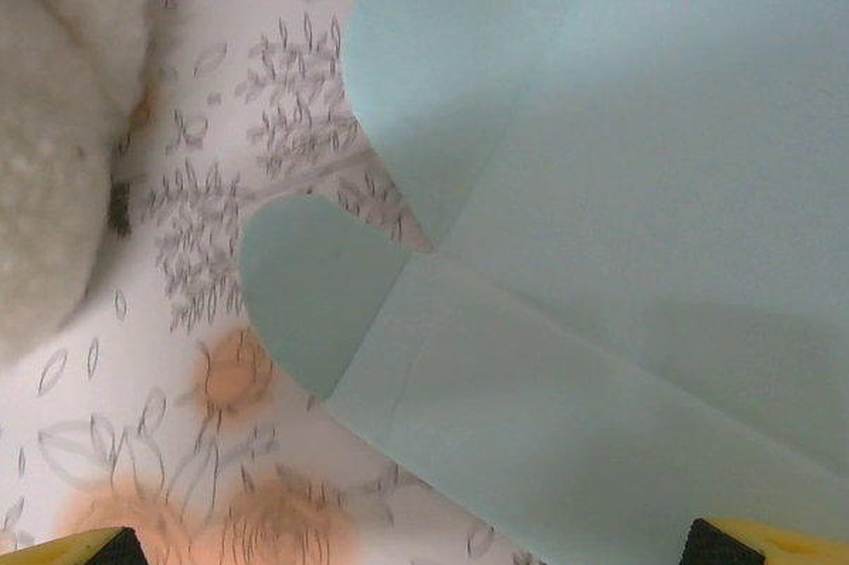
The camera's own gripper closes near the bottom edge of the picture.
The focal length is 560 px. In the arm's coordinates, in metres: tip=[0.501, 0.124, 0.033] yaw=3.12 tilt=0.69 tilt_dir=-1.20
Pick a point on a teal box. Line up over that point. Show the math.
Teal box: pixel (620, 283)
Going straight down, the gripper lands at: (442, 534)
Error right in the image: about 0.037 m
Error up in the image: about 0.047 m
Image right, in the arm's axes = (cos(yaw), sin(yaw)) = (cos(3.12), sin(3.12)) = (-1.000, 0.022)
Image up, in the arm's axes = (-sin(yaw), cos(yaw)) = (-0.022, -1.000)
Move = error right * image right + error up * image up = 0.037 * (-1.000, 0.022) + 0.047 * (-0.022, -1.000) = (-0.038, -0.046) m
New position = tip + move = (0.501, 0.124) + (-0.038, -0.046) = (0.463, 0.078) m
Distance to move = sqrt((-0.038)^2 + (-0.046)^2) = 0.060 m
Lined up to begin with (within 0.02 m)? 0.060 >= 0.02, so no
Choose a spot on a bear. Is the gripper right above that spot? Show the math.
Bear: pixel (24, 170)
Going straight down, the gripper lands at: (442, 534)
Error right in the image: about -0.070 m
Error up in the image: about 0.071 m
Image right, in the arm's axes = (cos(yaw), sin(yaw)) = (cos(3.12), sin(3.12)) = (-1.000, 0.022)
Image up, in the arm's axes = (-sin(yaw), cos(yaw)) = (-0.022, -1.000)
Move = error right * image right + error up * image up = -0.070 * (-1.000, 0.022) + 0.071 * (-0.022, -1.000) = (0.068, -0.073) m
New position = tip + move = (0.501, 0.124) + (0.068, -0.073) = (0.569, 0.051) m
Distance to move = sqrt(0.068^2 + (-0.073)^2) = 0.100 m
Lined up (within 0.02 m)? 0.100 >= 0.02, so no
